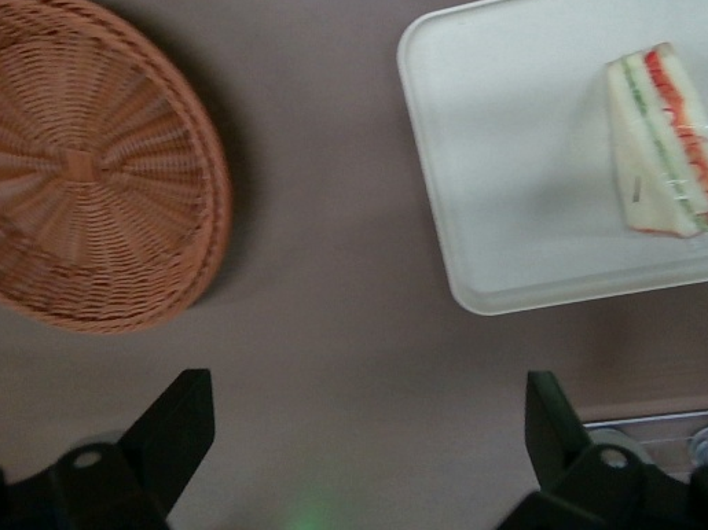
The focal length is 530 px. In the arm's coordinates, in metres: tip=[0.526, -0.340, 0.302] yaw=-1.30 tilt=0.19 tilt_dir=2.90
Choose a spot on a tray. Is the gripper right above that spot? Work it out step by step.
Tray: at (502, 77)
Going straight down, the gripper lands at: (429, 155)
Gap right in the picture ≈ 0.058 m
Gap up in the picture ≈ 0.062 m
Picture right, in the arm's axes = (cos(yaw), sin(yaw)) = (cos(-1.30), sin(-1.30)) = (0.267, -0.964)
Picture up, in the arm's axes = (-sin(yaw), cos(yaw)) = (0.964, 0.267)
Move = gap right * picture right + gap up * picture up = 0.058 * (0.267, -0.964) + 0.062 * (0.964, 0.267) = (0.075, -0.039) m
New position = tip + move = (0.526, -0.340) + (0.075, -0.039) = (0.601, -0.379) m
Length of the move = sqrt(0.075^2 + (-0.039)^2) = 0.085 m
Lined up (within 0.02 m)? 0.085 >= 0.02, so no
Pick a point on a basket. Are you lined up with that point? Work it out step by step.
Basket: at (99, 180)
Going straight down, the gripper lands at: (429, 155)
Gap right in the picture ≈ -0.289 m
Gap up in the picture ≈ -0.023 m
Picture right, in the arm's axes = (cos(yaw), sin(yaw)) = (cos(-1.30), sin(-1.30)) = (0.267, -0.964)
Picture up, in the arm's axes = (-sin(yaw), cos(yaw)) = (0.964, 0.267)
Move = gap right * picture right + gap up * picture up = -0.289 * (0.267, -0.964) + (-0.023) * (0.964, 0.267) = (-0.099, 0.272) m
New position = tip + move = (0.526, -0.340) + (-0.099, 0.272) = (0.427, -0.068) m
Length of the move = sqrt((-0.099)^2 + 0.272^2) = 0.289 m
Lined up (within 0.02 m)? 0.289 >= 0.02, so no
